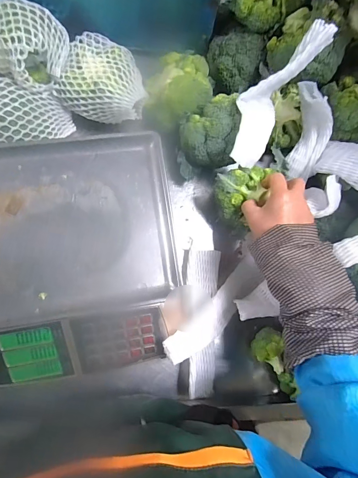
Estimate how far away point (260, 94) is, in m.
0.411
